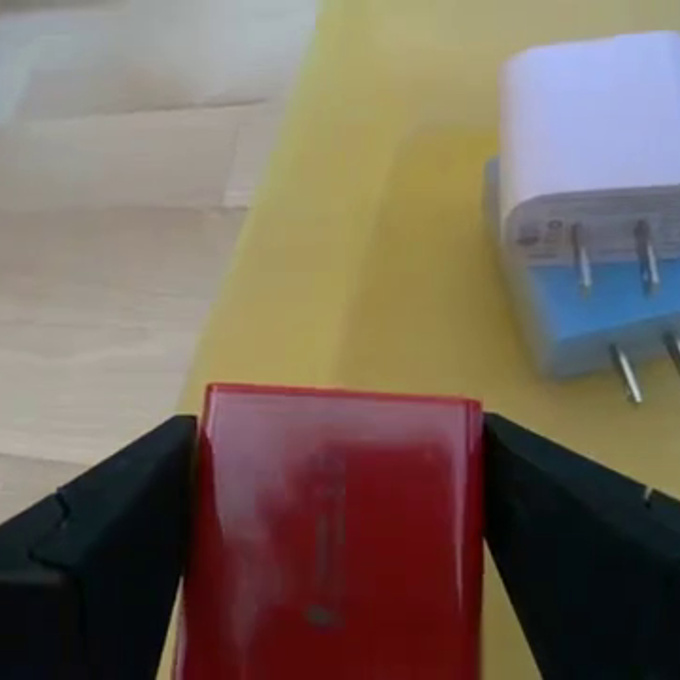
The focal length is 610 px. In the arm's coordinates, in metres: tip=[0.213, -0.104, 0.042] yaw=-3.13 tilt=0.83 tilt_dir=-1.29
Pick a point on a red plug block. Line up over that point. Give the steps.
Red plug block: at (333, 577)
Going straight down, the gripper lands at: (344, 444)
Gap right in the picture ≈ 0.001 m
Gap up in the picture ≈ -0.023 m
Picture right, in the arm's axes = (cos(yaw), sin(yaw)) = (cos(-3.13), sin(-3.13)) = (-1.000, -0.012)
Picture up, in the arm's axes = (-sin(yaw), cos(yaw)) = (0.012, -1.000)
Move = gap right × picture right + gap up × picture up = 0.001 × (-1.000, -0.012) + (-0.023) × (0.012, -1.000) = (-0.001, 0.023) m
Goal = tip + move = (0.213, -0.104) + (-0.001, 0.023) = (0.212, -0.081) m
Length of the move = √((-0.001)² + 0.023²) = 0.023 m
Lined up before moving (within 0.02 m)? 0.023 ≥ 0.02, so no
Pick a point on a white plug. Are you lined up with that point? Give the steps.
White plug: at (614, 187)
Going straight down, the gripper lands at: (344, 444)
Gap right in the picture ≈ 0.056 m
Gap up in the picture ≈ 0.050 m
Picture right, in the arm's axes = (cos(yaw), sin(yaw)) = (cos(-3.13), sin(-3.13)) = (-1.000, -0.012)
Picture up, in the arm's axes = (-sin(yaw), cos(yaw)) = (0.012, -1.000)
Move = gap right × picture right + gap up × picture up = 0.056 × (-1.000, -0.012) + 0.050 × (0.012, -1.000) = (-0.055, -0.051) m
Goal = tip + move = (0.213, -0.104) + (-0.055, -0.051) = (0.158, -0.155) m
Length of the move = √((-0.055)² + (-0.051)²) = 0.075 m
Lined up (within 0.02 m)? 0.075 ≥ 0.02, so no
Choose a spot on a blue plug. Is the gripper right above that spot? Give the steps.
Blue plug: at (611, 329)
Going straight down, the gripper lands at: (344, 444)
Gap right in the picture ≈ 0.056 m
Gap up in the picture ≈ 0.032 m
Picture right, in the arm's axes = (cos(yaw), sin(yaw)) = (cos(-3.13), sin(-3.13)) = (-1.000, -0.012)
Picture up, in the arm's axes = (-sin(yaw), cos(yaw)) = (0.012, -1.000)
Move = gap right × picture right + gap up × picture up = 0.056 × (-1.000, -0.012) + 0.032 × (0.012, -1.000) = (-0.056, -0.033) m
Goal = tip + move = (0.213, -0.104) + (-0.056, -0.033) = (0.157, -0.137) m
Length of the move = √((-0.056)² + (-0.033)²) = 0.065 m
Lined up (within 0.02 m)? 0.065 ≥ 0.02, so no
